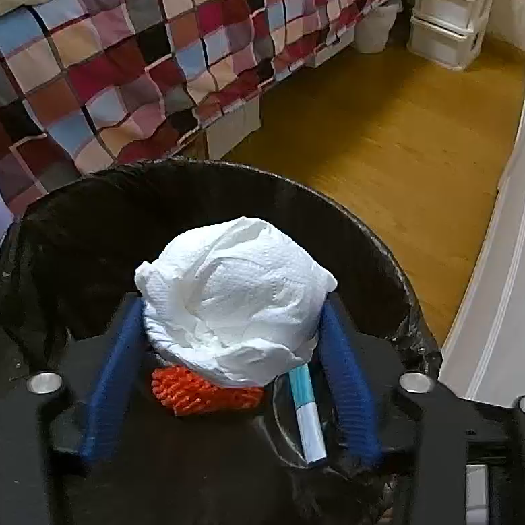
Of the black trash bin and the white tissue seen at (232, 296), nearest the camera position is the white tissue.
To fit around the white tissue seen at (232, 296), the fingers should spread 4.9cm.
